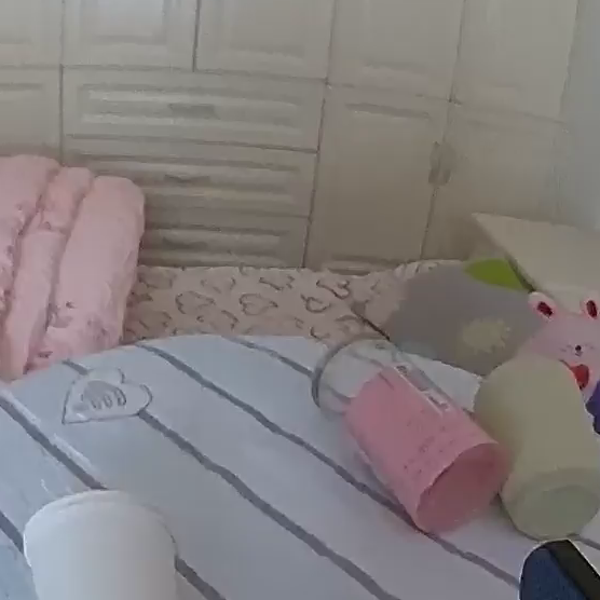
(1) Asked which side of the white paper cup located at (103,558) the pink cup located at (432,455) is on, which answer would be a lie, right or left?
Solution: left
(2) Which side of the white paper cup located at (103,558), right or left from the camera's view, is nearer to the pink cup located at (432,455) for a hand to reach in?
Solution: right
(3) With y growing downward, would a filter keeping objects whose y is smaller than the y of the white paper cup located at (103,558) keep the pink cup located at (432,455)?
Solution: yes
